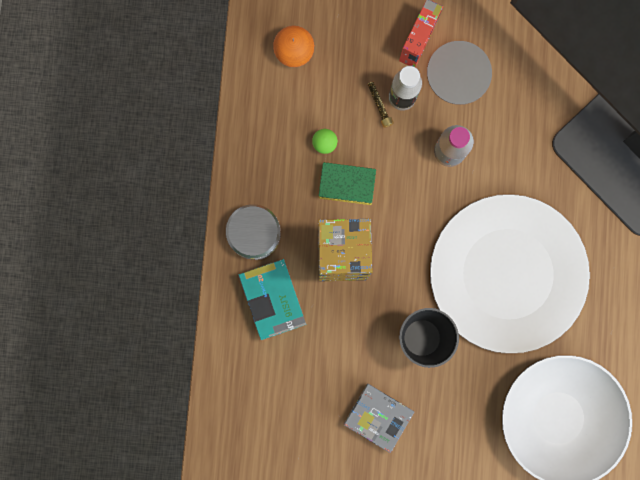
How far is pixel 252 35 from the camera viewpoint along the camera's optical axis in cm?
163.1

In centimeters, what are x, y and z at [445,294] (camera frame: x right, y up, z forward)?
(19.7, -8.6, 157.5)

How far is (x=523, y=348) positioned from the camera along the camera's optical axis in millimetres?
1564

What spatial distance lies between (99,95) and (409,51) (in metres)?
1.253

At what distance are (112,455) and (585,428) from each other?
52.65 inches

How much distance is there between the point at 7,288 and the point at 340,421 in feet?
4.195

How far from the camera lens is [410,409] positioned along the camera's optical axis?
1.544 m

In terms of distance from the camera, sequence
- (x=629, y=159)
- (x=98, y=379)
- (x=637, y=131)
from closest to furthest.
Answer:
(x=637, y=131) < (x=629, y=159) < (x=98, y=379)

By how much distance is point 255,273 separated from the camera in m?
1.559

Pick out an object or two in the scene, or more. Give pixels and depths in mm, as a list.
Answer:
- can (253,231): 1564 mm
- box (345,249): 1410 mm

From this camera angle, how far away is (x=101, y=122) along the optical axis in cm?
257.8

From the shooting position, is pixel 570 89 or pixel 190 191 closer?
pixel 570 89

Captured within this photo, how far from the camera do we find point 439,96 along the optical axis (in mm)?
1618

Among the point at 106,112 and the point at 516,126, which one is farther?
the point at 106,112

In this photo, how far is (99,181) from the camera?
2.563m

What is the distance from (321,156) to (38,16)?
4.313ft

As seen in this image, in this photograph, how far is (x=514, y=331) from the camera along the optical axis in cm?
157.4

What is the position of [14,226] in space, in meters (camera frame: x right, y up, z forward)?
(-0.778, 0.034, 2.551)
